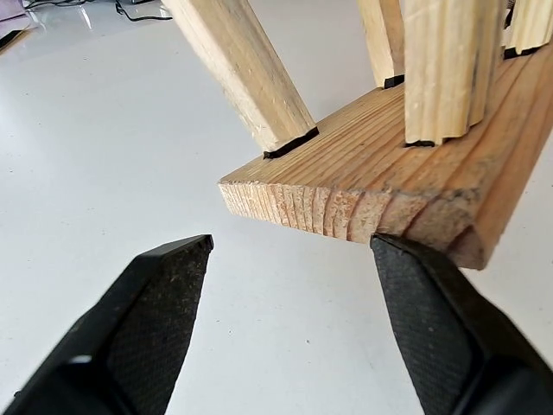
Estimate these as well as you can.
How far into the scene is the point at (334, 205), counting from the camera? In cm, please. 10.4
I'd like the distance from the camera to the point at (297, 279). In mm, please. 160
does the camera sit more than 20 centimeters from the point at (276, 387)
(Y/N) N
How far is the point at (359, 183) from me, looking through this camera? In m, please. 0.098
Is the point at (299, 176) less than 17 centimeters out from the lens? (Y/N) Y
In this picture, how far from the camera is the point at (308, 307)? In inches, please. 5.9
